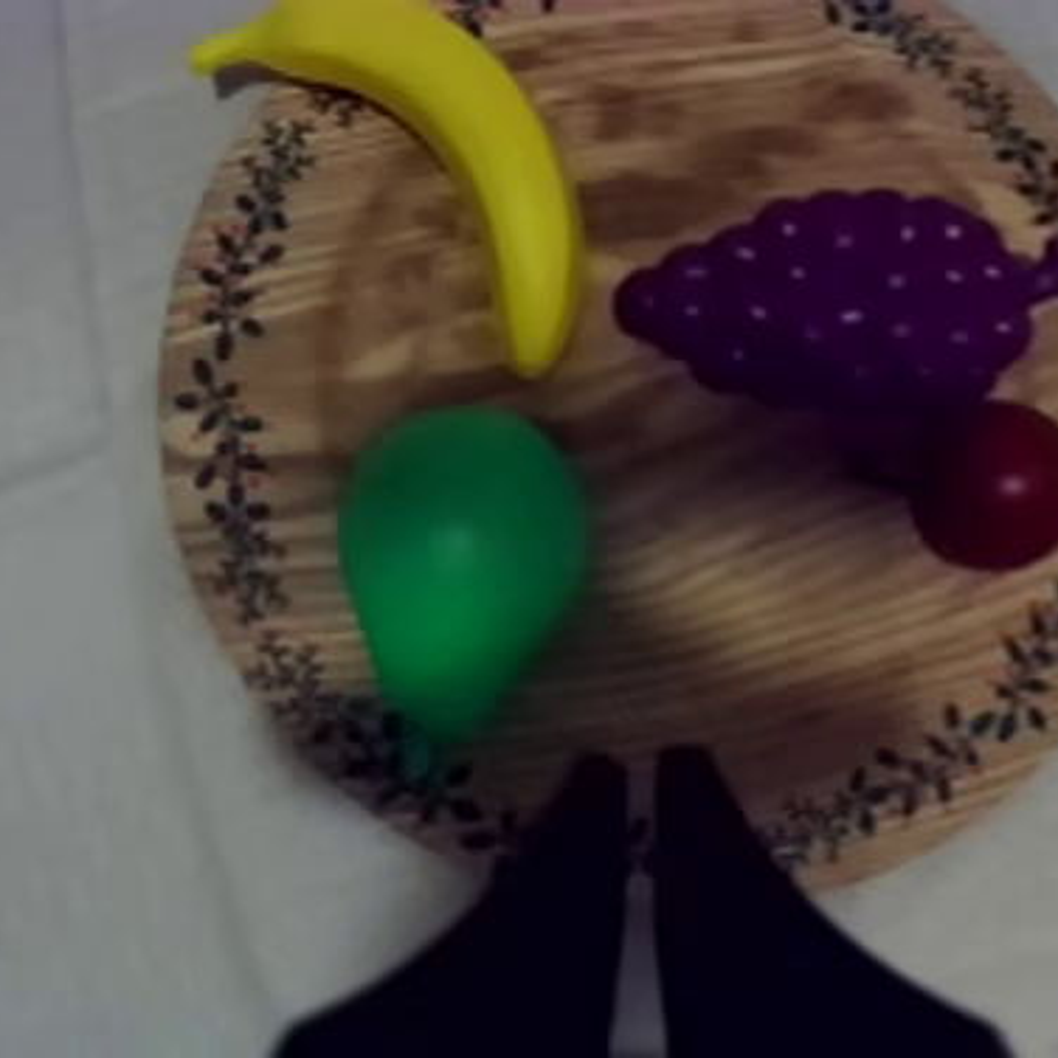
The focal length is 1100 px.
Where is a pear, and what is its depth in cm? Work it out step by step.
Location: (460, 558)
Edge pixels: (421, 415), (512, 688)
Size in pixels = √((512 − 421)² + (688 − 415)²) = 288 px
Physical size ≈ 6.8 cm
Depth = focal length × physical size / size in pixels = 1100 × 6.8 / 288 = 26.0 cm
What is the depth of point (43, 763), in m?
0.277
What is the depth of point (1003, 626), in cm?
30.5
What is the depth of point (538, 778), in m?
0.286
